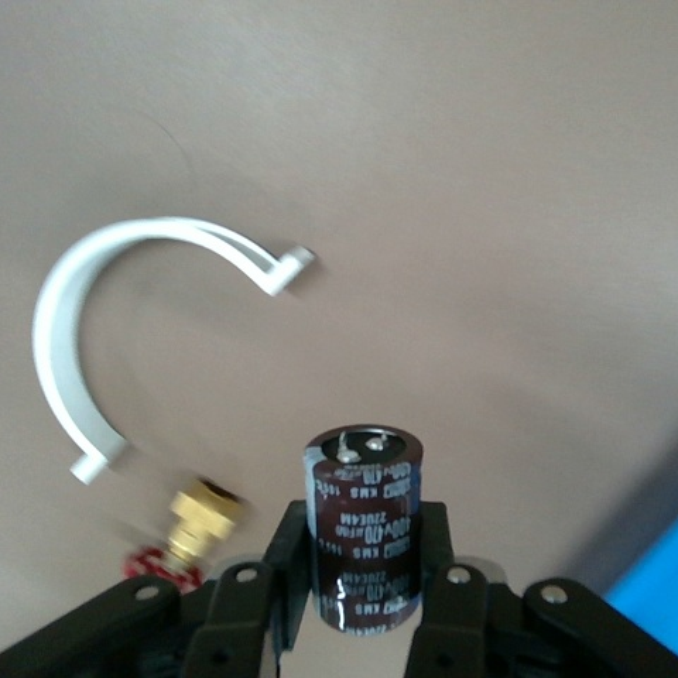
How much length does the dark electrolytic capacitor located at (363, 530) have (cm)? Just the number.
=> 5.2
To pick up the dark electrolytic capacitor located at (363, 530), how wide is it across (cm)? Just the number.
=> 2.7
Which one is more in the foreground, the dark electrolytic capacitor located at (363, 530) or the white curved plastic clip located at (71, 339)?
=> dark electrolytic capacitor
